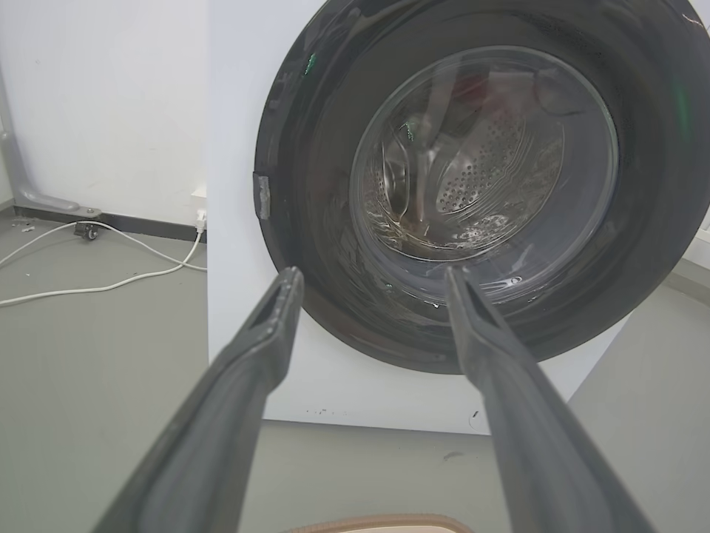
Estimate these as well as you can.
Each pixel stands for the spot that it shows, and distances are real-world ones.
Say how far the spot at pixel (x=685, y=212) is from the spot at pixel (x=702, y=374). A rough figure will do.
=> about 953 mm
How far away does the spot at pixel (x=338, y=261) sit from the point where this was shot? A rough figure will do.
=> about 434 mm
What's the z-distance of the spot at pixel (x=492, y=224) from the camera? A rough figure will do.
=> about 483 mm
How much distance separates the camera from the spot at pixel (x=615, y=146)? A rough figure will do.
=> about 358 mm
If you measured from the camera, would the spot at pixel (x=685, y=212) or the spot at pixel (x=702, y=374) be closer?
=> the spot at pixel (x=685, y=212)
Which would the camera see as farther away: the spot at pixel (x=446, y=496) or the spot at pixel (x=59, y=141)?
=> the spot at pixel (x=59, y=141)
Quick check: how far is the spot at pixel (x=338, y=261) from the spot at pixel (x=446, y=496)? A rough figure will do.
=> about 454 mm
